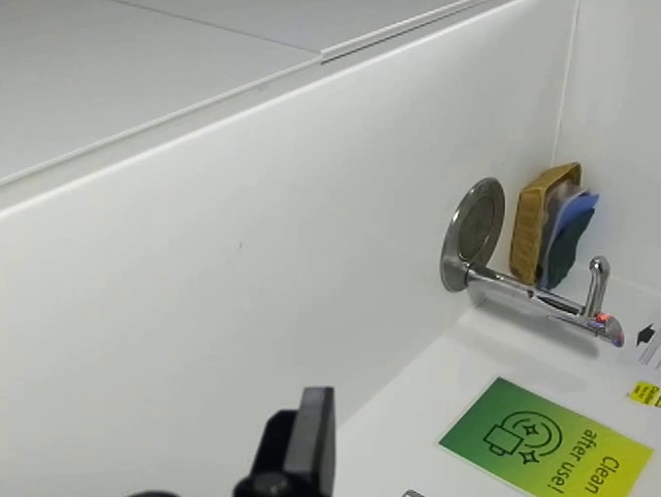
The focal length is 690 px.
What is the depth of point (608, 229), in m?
1.469
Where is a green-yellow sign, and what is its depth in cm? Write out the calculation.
Position in the image: (520, 437)
Endpoints: (471, 406), (628, 492)
Apparent size = √((628 − 471)² + (492 − 406)²) = 179 px
Actual size ≈ 28.6 cm
Distance = focal length × actual size / apparent size = 690 × 28.6 / 179 = 110.2 cm
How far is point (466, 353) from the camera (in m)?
1.310
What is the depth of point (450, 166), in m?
1.112
